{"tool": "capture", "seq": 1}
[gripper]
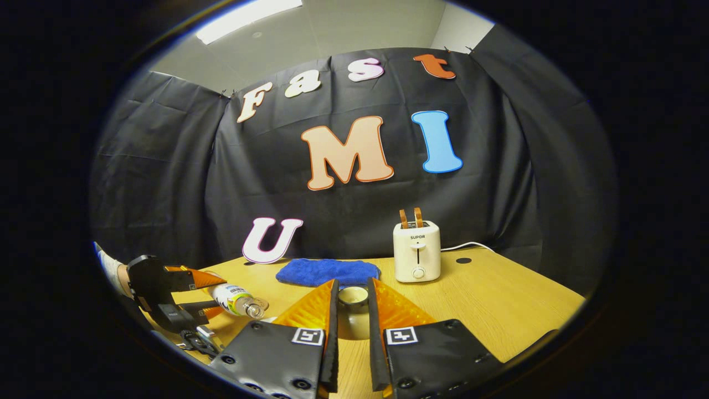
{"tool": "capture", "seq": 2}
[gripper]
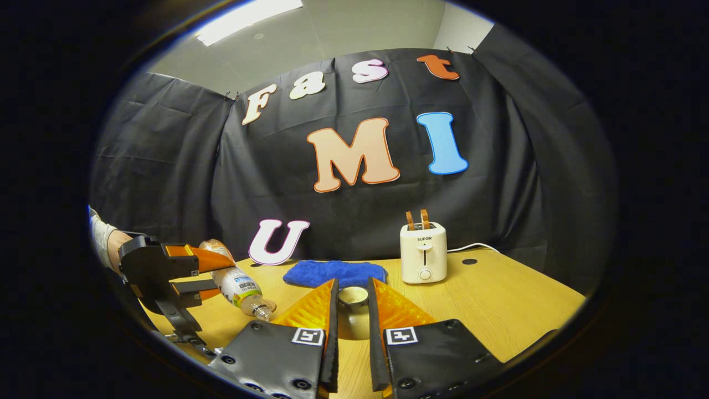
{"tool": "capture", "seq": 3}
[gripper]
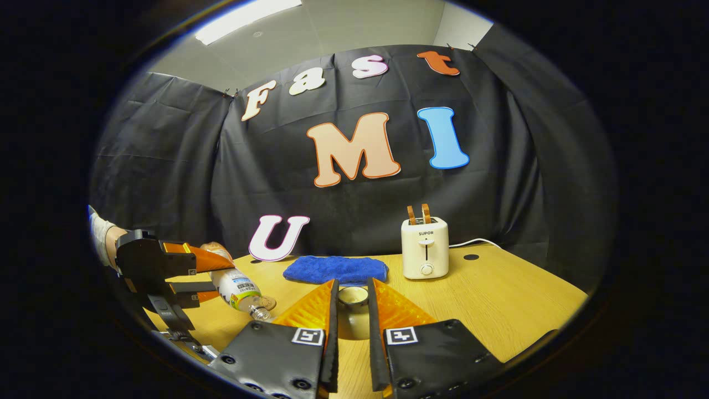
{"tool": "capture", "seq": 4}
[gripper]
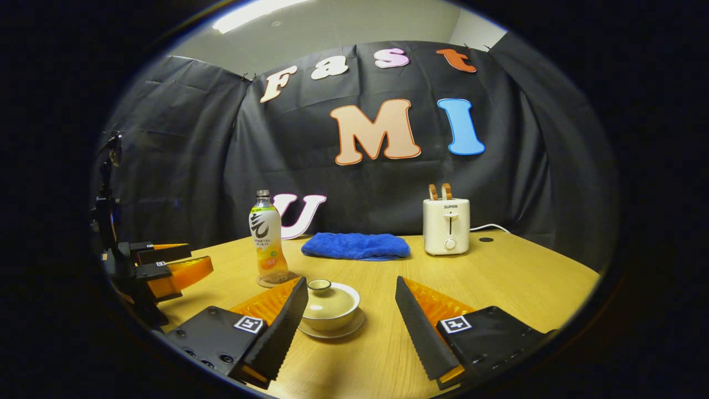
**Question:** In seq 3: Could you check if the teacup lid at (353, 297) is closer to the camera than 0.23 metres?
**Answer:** Yes.

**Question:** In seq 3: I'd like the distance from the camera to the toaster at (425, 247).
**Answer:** 0.389 metres.

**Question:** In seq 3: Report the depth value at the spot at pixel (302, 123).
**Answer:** 0.805 metres.

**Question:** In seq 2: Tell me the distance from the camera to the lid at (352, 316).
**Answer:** 0.101 metres.

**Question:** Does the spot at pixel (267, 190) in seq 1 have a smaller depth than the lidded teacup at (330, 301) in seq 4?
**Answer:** No.

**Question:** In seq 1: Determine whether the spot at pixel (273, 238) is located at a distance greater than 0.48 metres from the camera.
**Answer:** Yes.

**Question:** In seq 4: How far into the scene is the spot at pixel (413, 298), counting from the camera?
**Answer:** 0.103 metres.

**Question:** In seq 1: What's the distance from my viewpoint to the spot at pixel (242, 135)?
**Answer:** 0.902 metres.

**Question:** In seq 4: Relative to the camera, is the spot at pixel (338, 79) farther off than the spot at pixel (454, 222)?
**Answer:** Yes.

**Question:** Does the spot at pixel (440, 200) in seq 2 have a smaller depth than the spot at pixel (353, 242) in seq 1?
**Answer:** Yes.

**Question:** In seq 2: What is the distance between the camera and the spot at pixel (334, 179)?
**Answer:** 0.756 metres.

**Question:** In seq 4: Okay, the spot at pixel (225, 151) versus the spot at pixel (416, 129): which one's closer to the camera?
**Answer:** The spot at pixel (416, 129).

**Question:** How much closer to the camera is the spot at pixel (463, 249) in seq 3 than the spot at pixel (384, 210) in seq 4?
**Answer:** 0.180 metres.

